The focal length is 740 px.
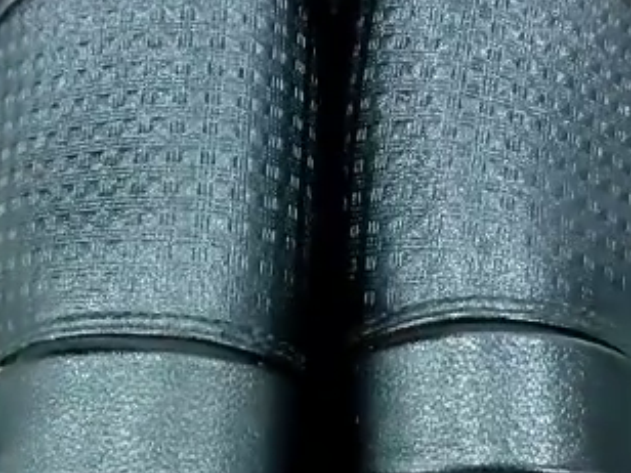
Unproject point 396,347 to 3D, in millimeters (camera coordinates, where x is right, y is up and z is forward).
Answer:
(12, -17, 111)

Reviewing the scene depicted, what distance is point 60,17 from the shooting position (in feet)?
0.385

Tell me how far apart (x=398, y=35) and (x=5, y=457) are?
100 millimetres

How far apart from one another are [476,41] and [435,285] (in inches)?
1.78

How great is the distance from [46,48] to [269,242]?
0.165ft

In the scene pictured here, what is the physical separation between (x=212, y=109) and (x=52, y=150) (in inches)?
1.05

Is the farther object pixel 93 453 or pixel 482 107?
pixel 482 107

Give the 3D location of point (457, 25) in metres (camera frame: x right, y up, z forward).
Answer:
(0.025, 0.038, 0.127)

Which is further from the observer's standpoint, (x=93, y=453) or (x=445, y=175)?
(x=445, y=175)

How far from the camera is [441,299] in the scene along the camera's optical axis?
0.363 ft

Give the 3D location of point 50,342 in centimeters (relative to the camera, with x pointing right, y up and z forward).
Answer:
(-4.1, -1.6, 10.8)

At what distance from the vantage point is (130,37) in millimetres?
115

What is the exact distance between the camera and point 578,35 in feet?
0.416

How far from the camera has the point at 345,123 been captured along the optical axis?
14.1 centimetres

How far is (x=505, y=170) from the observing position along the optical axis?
0.119 m

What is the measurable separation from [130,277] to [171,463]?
0.028 meters

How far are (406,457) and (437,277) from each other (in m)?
0.028

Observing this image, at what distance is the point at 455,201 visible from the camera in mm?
121

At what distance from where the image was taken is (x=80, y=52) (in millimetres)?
115

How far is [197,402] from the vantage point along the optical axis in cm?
10.4
